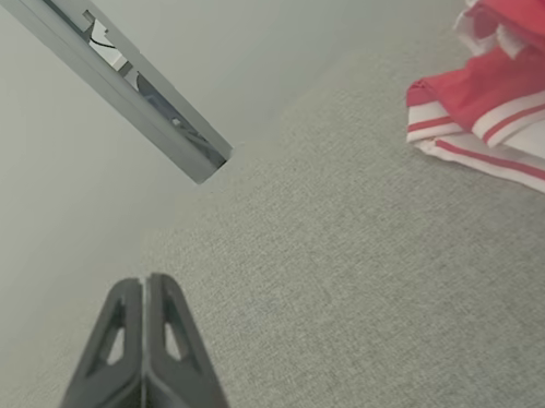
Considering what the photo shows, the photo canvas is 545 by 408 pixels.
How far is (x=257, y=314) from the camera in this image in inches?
11.13

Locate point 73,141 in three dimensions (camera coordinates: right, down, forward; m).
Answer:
(-0.262, -0.086, 0.689)

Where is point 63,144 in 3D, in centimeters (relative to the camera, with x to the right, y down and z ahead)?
(-27.6, -8.2, 68.6)

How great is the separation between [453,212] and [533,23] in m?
0.07

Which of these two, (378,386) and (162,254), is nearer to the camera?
(378,386)

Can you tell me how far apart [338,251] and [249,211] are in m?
0.11

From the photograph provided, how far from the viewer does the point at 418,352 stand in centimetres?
21.0

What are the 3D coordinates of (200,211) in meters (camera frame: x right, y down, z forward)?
(-0.058, 0.005, 0.435)

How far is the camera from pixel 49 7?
2.079 ft

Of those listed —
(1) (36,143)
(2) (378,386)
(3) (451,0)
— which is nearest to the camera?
(2) (378,386)

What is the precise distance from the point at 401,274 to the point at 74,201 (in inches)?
22.72

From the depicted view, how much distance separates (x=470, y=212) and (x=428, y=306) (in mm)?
45

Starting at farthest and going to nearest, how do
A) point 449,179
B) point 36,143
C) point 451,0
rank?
point 36,143, point 451,0, point 449,179

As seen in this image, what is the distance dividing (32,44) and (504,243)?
0.60 metres

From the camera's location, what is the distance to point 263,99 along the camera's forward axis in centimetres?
73.7

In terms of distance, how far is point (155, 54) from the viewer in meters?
0.68

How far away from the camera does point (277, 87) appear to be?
734 mm

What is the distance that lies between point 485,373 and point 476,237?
2.31 inches

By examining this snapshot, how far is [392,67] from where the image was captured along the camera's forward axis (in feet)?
1.26

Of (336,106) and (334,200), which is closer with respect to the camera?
(334,200)

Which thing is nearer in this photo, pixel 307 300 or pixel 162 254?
pixel 307 300

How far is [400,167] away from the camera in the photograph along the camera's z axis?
0.29 metres

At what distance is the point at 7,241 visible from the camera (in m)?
0.71
